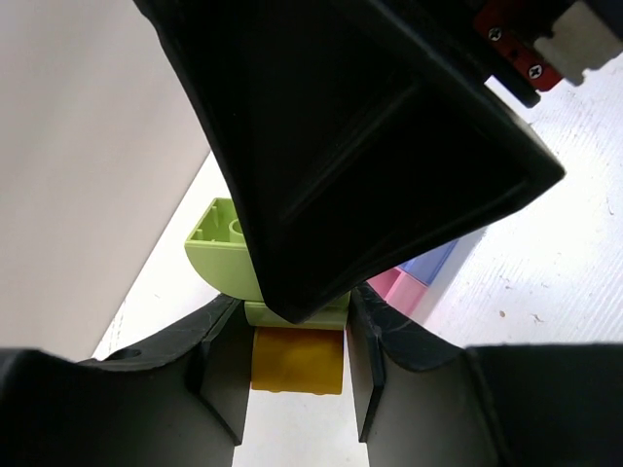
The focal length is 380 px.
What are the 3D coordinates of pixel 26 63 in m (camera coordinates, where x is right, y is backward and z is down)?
(-0.312, -0.409, -0.190)

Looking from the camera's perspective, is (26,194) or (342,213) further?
(26,194)

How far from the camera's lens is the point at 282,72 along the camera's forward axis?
0.064 m

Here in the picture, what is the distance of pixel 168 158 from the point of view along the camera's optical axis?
57.4 centimetres

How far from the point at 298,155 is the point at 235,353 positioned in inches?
2.40

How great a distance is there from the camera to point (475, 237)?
373 millimetres

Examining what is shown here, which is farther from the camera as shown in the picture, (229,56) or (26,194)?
(26,194)

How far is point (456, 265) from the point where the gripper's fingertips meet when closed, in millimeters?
268

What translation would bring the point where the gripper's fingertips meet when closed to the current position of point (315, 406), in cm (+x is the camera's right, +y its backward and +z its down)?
(0.7, -25.6, 16.3)

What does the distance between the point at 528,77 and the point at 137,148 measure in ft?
1.832

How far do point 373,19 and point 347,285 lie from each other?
0.193 feet

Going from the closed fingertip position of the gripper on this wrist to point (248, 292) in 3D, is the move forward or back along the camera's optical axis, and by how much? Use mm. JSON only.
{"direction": "back", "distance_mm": 35}

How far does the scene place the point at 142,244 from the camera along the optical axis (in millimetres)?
606

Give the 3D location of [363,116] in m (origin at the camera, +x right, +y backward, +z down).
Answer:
(0.008, -0.062, -0.020)

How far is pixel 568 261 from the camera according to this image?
1.073 feet

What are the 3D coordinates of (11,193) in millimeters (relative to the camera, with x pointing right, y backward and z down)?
(-363, -450, -55)

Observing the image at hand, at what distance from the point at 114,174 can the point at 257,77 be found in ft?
1.761

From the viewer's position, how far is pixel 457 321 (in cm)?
35.9

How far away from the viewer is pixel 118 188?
53.8 cm

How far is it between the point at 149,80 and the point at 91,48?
0.075 metres

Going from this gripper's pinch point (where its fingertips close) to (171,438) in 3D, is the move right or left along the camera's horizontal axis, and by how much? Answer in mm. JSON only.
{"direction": "left", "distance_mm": 19}

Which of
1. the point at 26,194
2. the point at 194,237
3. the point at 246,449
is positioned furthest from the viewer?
the point at 26,194

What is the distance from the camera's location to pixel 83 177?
0.500 metres

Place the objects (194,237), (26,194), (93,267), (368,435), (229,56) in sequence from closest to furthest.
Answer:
(229,56), (368,435), (194,237), (26,194), (93,267)

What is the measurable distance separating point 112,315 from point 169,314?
136 millimetres

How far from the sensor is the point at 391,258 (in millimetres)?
79

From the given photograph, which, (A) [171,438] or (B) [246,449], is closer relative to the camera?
(A) [171,438]
